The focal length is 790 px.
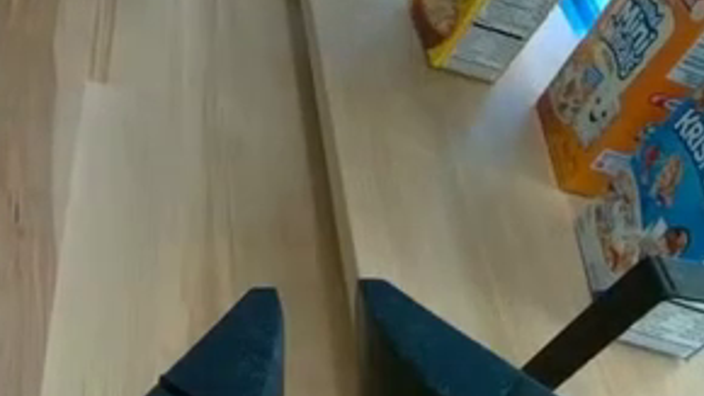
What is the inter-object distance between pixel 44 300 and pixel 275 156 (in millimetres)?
154

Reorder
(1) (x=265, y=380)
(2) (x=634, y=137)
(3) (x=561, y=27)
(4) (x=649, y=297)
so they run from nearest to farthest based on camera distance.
(1) (x=265, y=380), (4) (x=649, y=297), (2) (x=634, y=137), (3) (x=561, y=27)

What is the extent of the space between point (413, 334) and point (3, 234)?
0.283m

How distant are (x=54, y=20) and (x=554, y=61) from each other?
0.308 meters

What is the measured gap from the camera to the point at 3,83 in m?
0.377

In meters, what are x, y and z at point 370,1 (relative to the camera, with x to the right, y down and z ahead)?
(0.010, -0.119, 0.478)

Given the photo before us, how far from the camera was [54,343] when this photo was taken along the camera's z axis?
0.987ft

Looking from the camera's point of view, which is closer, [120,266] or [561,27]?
[120,266]

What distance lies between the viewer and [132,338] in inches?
12.49

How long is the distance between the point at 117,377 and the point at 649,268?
20.6 centimetres

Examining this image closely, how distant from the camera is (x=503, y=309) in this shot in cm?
35.2

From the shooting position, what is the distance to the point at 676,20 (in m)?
0.370

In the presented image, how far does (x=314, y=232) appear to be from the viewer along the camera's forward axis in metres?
0.400

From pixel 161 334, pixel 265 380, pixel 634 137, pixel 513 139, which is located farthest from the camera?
pixel 513 139

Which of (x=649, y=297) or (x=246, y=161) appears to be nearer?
(x=649, y=297)

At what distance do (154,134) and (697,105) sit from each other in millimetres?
252

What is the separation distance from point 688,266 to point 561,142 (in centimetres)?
25.6

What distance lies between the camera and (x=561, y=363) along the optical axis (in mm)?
204

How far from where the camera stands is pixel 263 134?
43.2 centimetres

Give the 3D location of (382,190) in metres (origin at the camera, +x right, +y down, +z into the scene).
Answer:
(0.013, -0.004, 0.371)

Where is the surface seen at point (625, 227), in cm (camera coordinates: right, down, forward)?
(12.0, 1.3, 37.0)

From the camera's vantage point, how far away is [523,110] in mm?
463

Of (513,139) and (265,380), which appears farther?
(513,139)
